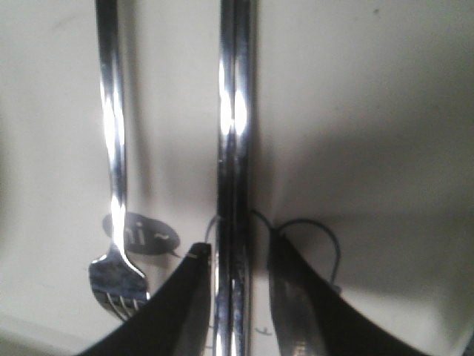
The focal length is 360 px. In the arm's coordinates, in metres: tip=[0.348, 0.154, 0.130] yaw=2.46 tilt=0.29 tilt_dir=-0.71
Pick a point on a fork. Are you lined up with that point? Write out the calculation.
Fork: at (114, 192)
Going straight down, the gripper lands at: (253, 249)
Error right in the picture ≈ -0.050 m
Error up in the picture ≈ 0.019 m
Picture right, in the arm's axes = (cos(yaw), sin(yaw)) = (cos(2.46), sin(2.46)) = (-0.777, 0.630)
Picture up, in the arm's axes = (-sin(yaw), cos(yaw)) = (-0.630, -0.777)
Move = error right * picture right + error up * picture up = -0.050 * (-0.777, 0.630) + 0.019 * (-0.630, -0.777) = (0.027, -0.046) m
Goal = tip + move = (0.348, 0.154) + (0.027, -0.046) = (0.375, 0.108) m
Distance to move = sqrt(0.027^2 + (-0.046)^2) = 0.053 m
Lined up (within 0.02 m)? 0.053 >= 0.02, so no
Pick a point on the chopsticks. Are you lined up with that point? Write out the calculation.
Chopsticks: at (234, 178)
Going straight down, the gripper lands at: (253, 249)
Error right in the picture ≈ -0.007 m
Error up in the picture ≈ 0.026 m
Picture right, in the arm's axes = (cos(yaw), sin(yaw)) = (cos(2.46), sin(2.46)) = (-0.777, 0.630)
Picture up, in the arm's axes = (-sin(yaw), cos(yaw)) = (-0.630, -0.777)
Move = error right * picture right + error up * picture up = -0.007 * (-0.777, 0.630) + 0.026 * (-0.630, -0.777) = (-0.011, -0.025) m
Goal = tip + move = (0.348, 0.154) + (-0.011, -0.025) = (0.337, 0.129) m
Distance to move = sqrt((-0.011)^2 + (-0.025)^2) = 0.027 m
Lined up (within 0.02 m)? 0.027 >= 0.02, so no
